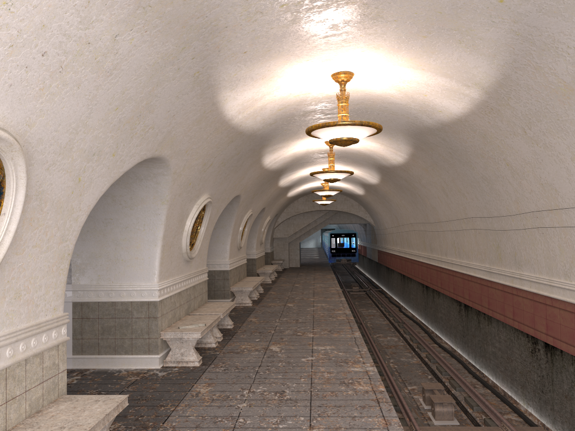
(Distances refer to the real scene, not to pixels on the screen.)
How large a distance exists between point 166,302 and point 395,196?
10112 millimetres

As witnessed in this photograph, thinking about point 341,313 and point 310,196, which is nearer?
point 341,313

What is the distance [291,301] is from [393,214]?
20.9 ft

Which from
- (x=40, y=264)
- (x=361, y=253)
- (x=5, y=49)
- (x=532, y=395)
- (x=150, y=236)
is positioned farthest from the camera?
(x=361, y=253)

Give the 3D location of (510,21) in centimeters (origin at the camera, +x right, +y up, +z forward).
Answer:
(192, 168, 429)

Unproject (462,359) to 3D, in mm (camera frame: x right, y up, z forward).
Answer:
(4001, -3284, 11353)

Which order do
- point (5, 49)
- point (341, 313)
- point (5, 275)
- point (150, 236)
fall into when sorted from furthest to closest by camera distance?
point (341, 313), point (150, 236), point (5, 275), point (5, 49)

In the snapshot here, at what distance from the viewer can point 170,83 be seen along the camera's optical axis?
15.3ft

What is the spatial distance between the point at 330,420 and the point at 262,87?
399 cm

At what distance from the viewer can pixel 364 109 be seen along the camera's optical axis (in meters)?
8.34

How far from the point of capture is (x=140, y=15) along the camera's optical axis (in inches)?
136

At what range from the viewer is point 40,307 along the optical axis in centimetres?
416

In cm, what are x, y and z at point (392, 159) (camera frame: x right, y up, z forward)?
(249, 134, 1182)

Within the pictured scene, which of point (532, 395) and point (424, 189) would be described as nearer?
point (532, 395)

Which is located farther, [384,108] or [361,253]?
[361,253]

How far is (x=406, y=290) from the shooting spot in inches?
738

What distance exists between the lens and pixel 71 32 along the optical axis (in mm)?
3100

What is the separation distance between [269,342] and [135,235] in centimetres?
316

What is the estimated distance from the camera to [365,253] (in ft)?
108

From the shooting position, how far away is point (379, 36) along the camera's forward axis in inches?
208

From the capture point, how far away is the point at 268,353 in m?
8.02

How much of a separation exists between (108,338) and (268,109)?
4.11m

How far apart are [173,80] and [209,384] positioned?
3.86m
